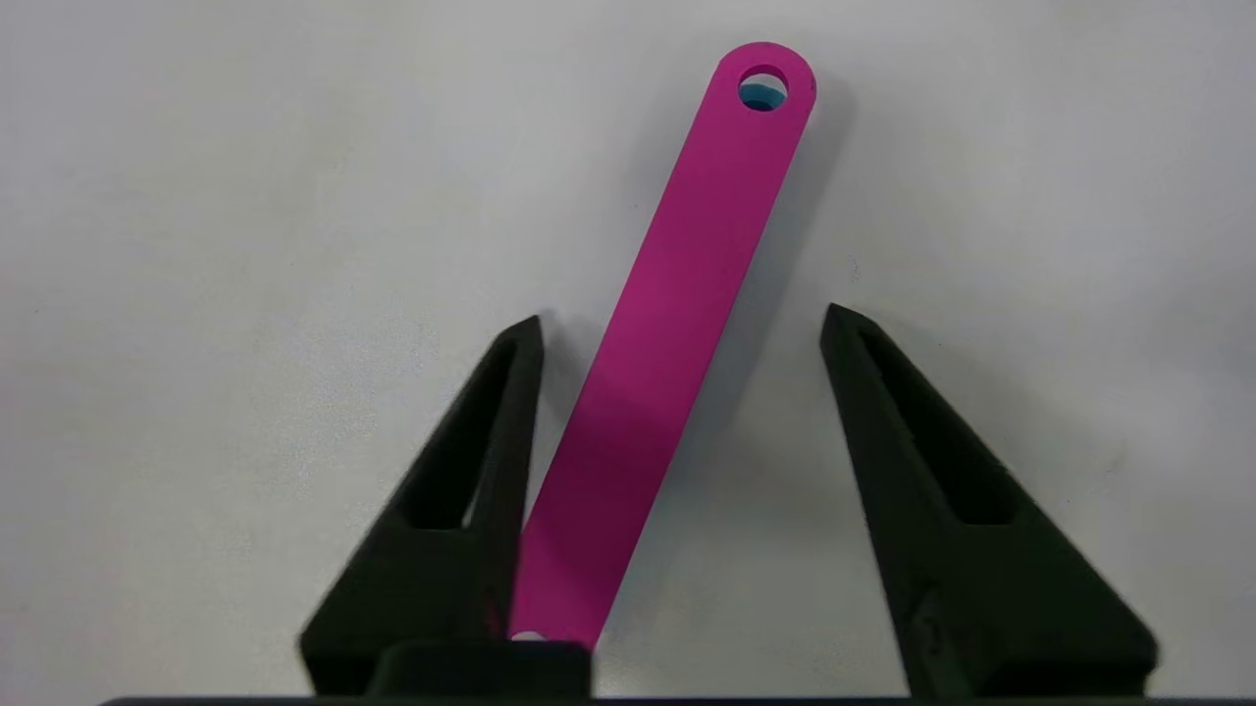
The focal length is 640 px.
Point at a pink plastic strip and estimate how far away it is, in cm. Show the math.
Position in the image: (621, 437)
Edges: (610, 324), (708, 364)
Apparent size = sqrt((708 - 610)**2 + (364 - 324)**2) = 106 px
Actual size ~ 2.0 cm
Distance from the camera = focal length * actual size / apparent size = 640 * 2.0 / 106 = 12.1 cm
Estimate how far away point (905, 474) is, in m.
0.094
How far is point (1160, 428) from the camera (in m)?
0.125
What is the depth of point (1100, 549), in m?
0.124
